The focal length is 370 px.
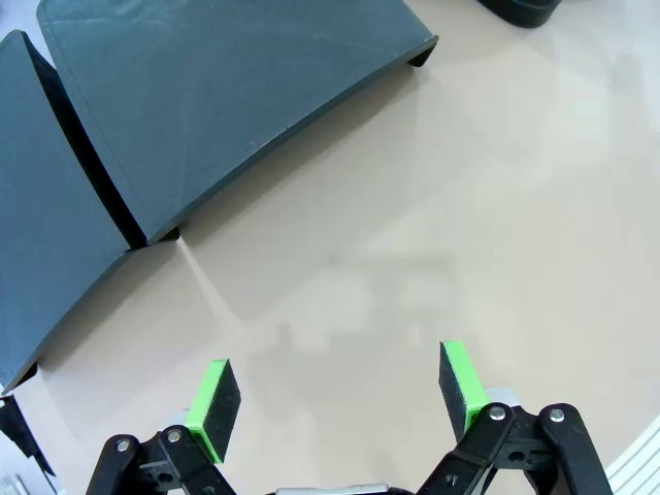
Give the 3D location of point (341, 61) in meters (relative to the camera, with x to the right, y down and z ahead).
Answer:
(0.006, -0.109, 0.193)

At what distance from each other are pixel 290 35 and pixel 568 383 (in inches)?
11.44

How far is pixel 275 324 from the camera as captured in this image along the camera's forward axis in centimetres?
25.2

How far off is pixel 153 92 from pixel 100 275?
120mm

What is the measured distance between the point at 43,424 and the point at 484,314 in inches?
17.11

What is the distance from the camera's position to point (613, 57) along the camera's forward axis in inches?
8.93

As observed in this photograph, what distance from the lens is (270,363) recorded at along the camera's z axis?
9.84 inches

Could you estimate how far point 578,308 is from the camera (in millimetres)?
219

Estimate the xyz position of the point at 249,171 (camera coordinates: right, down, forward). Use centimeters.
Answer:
(-6.1, -6.0, 26.5)

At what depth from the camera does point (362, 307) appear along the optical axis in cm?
24.4

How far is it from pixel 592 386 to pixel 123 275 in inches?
14.71

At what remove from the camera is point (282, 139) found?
0.665ft

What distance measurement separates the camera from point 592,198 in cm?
22.4

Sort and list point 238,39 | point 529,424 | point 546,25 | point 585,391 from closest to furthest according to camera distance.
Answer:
point 529,424 → point 238,39 → point 585,391 → point 546,25

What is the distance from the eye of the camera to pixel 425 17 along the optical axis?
10.07 inches

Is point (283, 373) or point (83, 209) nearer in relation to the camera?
point (83, 209)

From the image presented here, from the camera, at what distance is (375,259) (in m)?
0.245

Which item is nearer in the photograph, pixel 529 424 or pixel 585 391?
pixel 529 424

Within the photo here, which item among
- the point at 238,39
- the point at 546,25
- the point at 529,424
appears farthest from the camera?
the point at 546,25

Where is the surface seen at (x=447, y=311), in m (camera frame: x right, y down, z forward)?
(0.075, 0.038, 0.235)

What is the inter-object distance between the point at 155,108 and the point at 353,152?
0.136 meters

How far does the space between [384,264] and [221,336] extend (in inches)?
4.98

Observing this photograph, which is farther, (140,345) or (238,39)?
(140,345)
